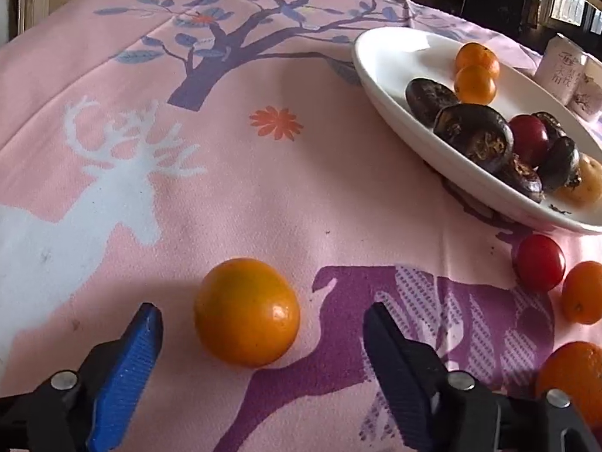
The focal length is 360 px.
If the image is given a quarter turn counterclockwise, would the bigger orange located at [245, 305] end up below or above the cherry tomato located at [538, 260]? Below.
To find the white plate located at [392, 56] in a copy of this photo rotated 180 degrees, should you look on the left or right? Left.
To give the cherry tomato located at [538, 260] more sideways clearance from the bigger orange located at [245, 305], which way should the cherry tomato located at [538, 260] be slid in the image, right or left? Right.
